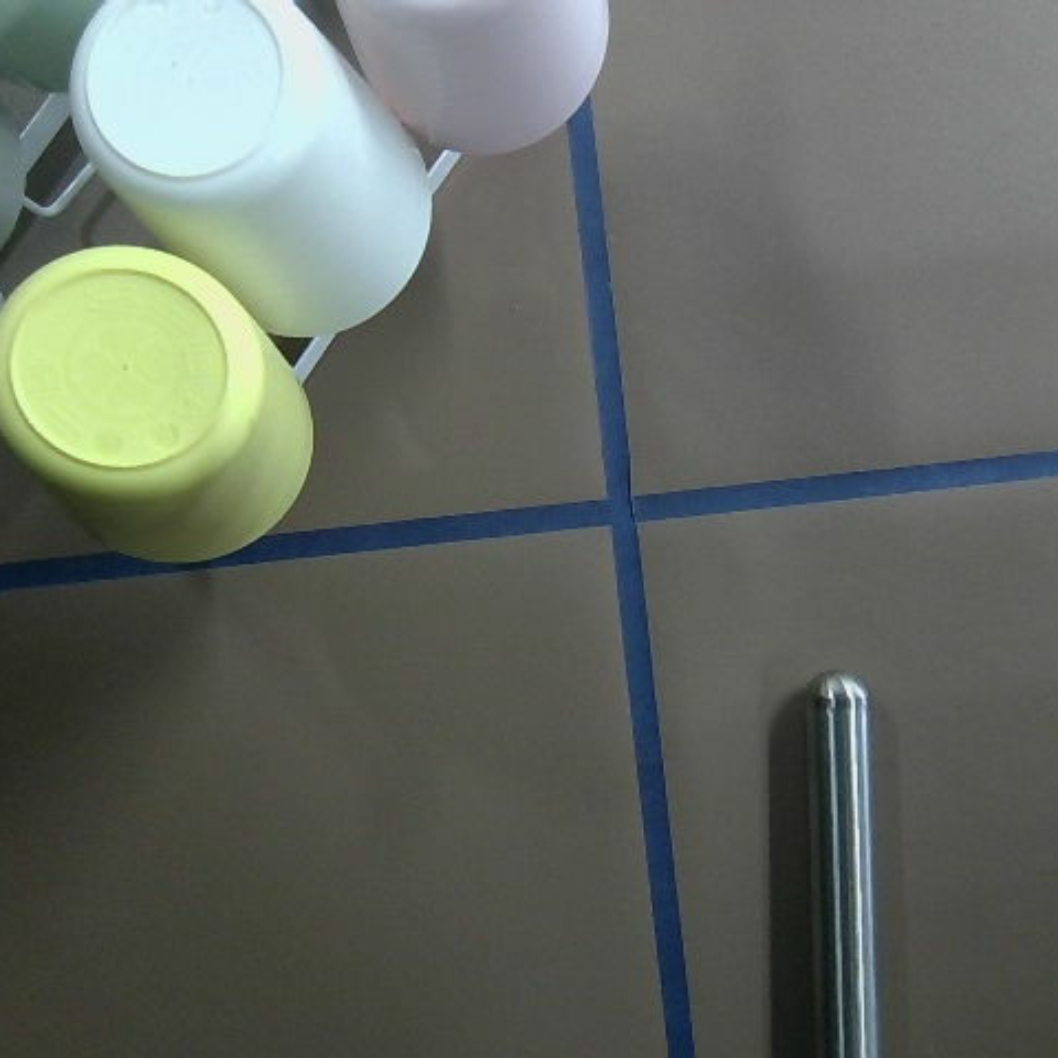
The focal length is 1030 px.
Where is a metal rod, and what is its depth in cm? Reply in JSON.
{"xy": [847, 975], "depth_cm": 36.2}
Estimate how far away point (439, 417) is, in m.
0.380
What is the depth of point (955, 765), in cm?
38.3
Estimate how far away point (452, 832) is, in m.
0.378
